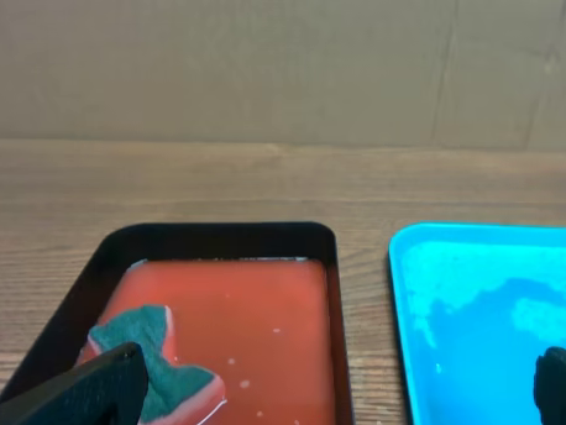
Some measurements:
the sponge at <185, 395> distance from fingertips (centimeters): 16.6
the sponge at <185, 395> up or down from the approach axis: down
